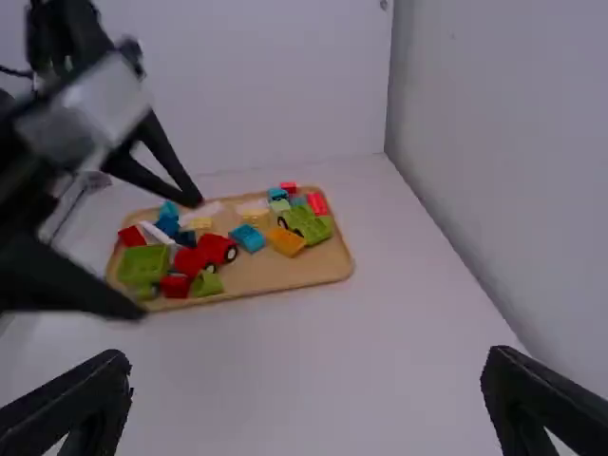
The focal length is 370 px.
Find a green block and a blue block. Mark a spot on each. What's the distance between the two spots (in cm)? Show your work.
Green block: pixel (144, 263), depth ≈ 55.8 cm
Blue block: pixel (245, 235), depth ≈ 61.4 cm
Difference in the image plane ≈ 14.9 cm
Depth difference = 61.4 − 55.8 = 5.6 cm
Distance = √(difference in the image plane² + depth difference²) = √(14.9² + 5.6²) = 15.9 cm
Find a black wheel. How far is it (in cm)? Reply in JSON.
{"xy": [231, 254], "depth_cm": 59.0}
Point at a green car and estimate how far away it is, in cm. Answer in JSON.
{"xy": [300, 220], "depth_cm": 63.4}
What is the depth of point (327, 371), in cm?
43.5
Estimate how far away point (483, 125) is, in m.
0.520
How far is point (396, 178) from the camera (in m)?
0.789
